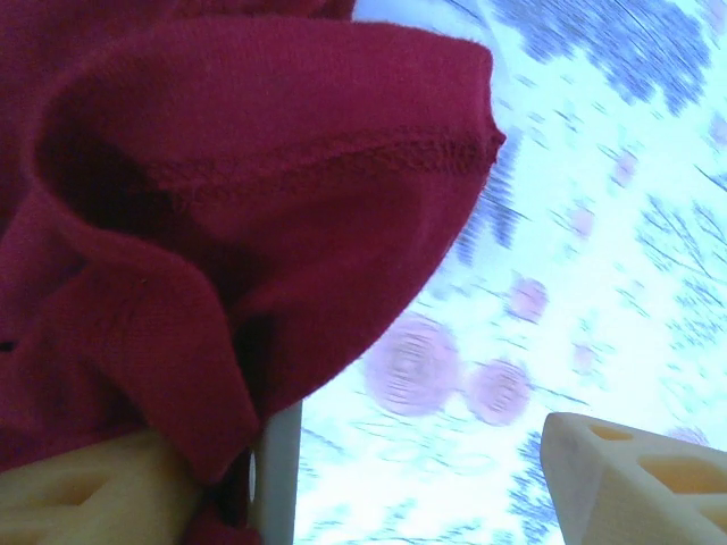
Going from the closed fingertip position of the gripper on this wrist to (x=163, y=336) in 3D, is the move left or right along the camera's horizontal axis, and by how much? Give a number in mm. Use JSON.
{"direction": "left", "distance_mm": 33}

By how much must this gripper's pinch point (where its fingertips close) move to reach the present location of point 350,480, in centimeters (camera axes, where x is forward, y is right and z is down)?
(6.9, -0.8, 4.2)

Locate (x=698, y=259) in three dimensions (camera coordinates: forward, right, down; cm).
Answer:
(21.0, 15.9, -0.7)

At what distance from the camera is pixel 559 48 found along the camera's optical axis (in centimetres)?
18.8

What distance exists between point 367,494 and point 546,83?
0.181 m

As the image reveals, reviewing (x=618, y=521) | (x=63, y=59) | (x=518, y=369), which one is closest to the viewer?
(x=618, y=521)

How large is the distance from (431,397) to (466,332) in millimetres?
29

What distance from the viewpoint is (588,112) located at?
192 mm

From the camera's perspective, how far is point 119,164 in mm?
82

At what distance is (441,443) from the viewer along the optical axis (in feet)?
0.566

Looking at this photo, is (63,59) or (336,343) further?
(63,59)

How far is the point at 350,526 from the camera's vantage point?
0.162m

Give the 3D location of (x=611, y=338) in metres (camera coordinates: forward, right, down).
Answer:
(0.196, 0.109, 0.029)

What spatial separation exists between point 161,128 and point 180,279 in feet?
0.103

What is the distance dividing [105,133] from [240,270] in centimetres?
3.5

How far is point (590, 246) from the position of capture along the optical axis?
0.632 ft

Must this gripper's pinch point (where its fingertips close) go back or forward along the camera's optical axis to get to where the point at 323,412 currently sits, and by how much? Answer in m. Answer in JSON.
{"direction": "forward", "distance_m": 0.066}

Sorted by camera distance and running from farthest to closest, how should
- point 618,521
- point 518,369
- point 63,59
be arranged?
point 518,369
point 63,59
point 618,521

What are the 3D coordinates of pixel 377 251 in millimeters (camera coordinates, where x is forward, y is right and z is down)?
(81, 2, -4)

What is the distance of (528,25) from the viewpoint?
18.4 cm

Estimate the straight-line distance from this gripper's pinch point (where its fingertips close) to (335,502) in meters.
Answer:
0.084

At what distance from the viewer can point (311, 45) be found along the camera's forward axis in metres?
0.080

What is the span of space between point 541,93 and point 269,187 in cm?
15.1

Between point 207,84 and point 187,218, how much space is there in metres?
0.025

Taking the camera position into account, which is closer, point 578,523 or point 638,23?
point 578,523

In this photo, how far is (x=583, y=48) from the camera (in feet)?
0.629
